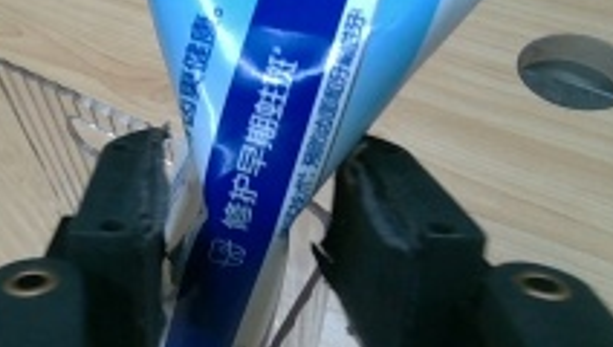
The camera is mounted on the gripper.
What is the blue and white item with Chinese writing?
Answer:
It is a toothpaste tube.
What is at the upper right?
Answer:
a round hole in the tabletop
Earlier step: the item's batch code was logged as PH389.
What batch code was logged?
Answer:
The logged batch code was PH389.
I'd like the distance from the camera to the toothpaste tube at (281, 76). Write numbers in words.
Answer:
seven centimetres
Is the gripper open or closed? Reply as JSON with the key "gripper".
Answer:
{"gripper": "closed"}
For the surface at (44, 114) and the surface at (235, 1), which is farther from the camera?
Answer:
the surface at (44, 114)
